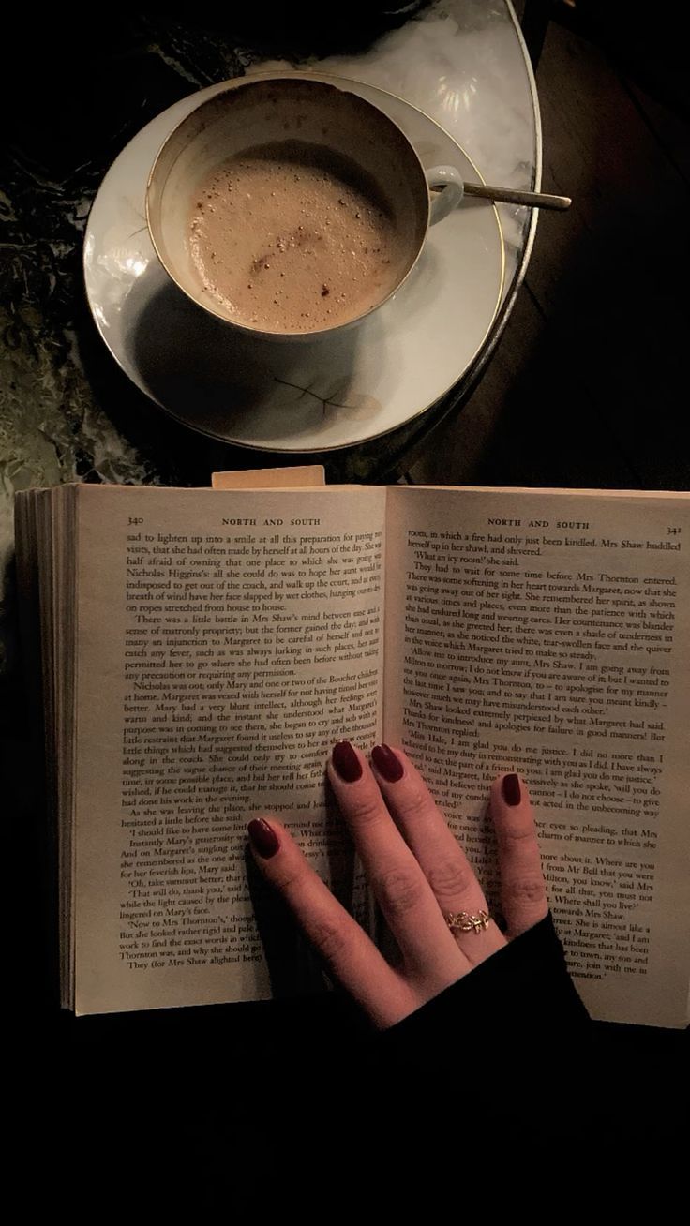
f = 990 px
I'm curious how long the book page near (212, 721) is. 19.8 cm
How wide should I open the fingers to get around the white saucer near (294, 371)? 15.0 cm
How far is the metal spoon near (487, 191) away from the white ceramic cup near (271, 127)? 8.2 cm
